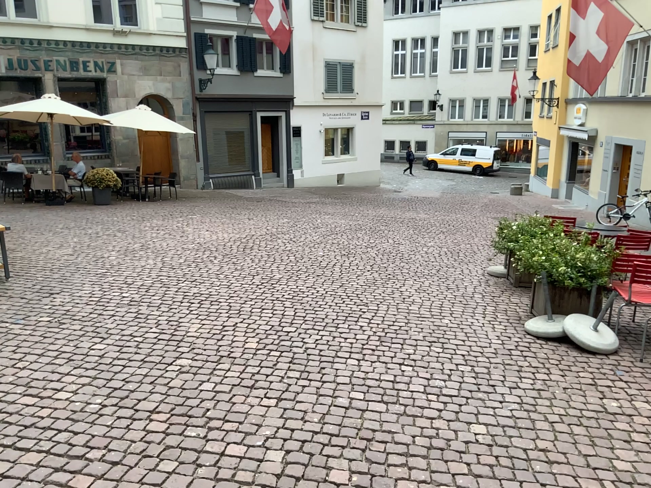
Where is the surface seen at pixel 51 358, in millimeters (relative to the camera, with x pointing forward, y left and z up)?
(3734, 1868, -792)

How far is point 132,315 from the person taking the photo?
187 inches

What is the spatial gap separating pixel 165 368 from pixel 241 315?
4.31ft

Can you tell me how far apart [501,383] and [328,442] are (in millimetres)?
1490

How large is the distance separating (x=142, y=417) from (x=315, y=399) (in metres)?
1.01

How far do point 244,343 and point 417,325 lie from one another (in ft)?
5.32

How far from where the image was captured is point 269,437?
2.84 metres

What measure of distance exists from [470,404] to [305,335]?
1.54 metres

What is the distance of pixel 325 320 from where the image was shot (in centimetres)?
488

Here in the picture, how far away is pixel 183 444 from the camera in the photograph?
107 inches

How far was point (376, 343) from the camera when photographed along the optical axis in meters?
4.38

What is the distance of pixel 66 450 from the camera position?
2623mm

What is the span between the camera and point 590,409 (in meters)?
3.40

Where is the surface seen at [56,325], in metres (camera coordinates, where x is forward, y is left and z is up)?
(4.41, 2.16, -0.66)

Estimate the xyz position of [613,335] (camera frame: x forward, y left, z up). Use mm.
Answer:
(4625, -2517, -785)

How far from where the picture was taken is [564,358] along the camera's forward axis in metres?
4.25

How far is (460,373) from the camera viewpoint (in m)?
3.85
